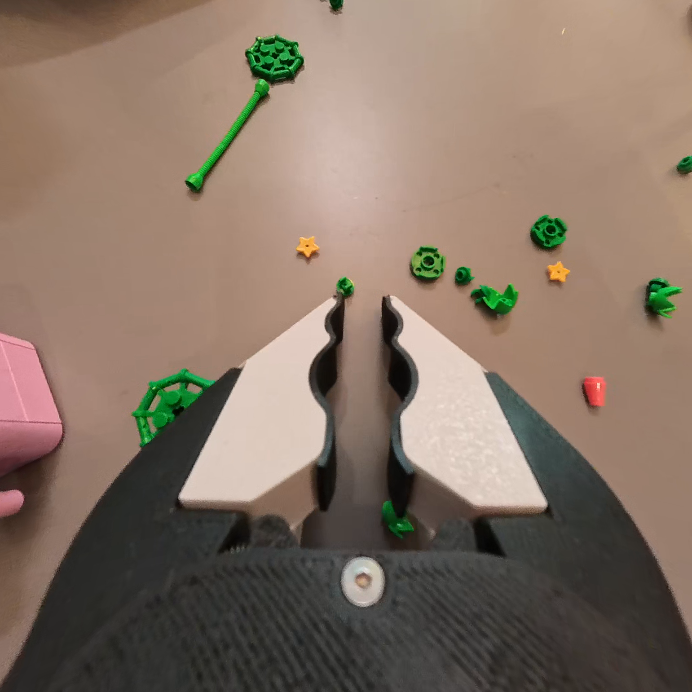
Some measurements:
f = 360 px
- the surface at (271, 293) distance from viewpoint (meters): 0.159
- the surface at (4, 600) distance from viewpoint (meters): 0.131
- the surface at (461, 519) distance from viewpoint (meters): 0.061
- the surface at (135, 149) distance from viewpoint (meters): 0.174
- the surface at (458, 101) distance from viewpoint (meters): 0.187
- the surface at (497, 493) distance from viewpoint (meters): 0.065
